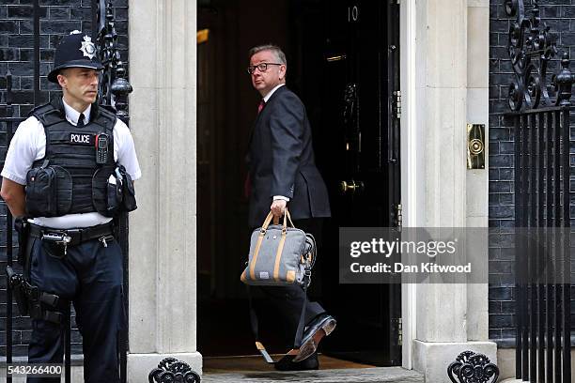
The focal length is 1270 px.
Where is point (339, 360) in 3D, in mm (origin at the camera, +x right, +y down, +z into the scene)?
(360, 1172, 8742)

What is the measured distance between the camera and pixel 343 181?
9109mm

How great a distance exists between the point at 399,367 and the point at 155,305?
67.3 inches

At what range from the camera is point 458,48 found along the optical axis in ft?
26.2

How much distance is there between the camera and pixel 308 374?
316 inches

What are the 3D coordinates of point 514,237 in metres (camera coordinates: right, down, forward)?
(1.43, 0.29, 7.98)

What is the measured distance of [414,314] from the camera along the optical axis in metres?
8.15

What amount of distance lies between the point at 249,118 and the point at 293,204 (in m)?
5.10

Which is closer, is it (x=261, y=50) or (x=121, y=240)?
(x=121, y=240)

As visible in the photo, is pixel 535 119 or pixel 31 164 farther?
pixel 535 119

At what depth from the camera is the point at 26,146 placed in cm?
593

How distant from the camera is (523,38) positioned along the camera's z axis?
7.39 meters

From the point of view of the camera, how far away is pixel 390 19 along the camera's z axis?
8.32 m

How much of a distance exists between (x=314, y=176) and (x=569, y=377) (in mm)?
2096

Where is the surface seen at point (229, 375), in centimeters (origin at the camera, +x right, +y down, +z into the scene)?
(-36, 116, 797)

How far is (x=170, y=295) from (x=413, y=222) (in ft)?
5.40

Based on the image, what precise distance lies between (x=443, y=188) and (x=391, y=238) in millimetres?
580

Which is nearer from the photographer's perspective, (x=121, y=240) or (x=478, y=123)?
(x=121, y=240)

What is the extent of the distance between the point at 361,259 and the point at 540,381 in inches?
74.6

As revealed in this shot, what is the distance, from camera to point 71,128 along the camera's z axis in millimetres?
5977

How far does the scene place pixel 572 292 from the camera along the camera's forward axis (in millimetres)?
8289
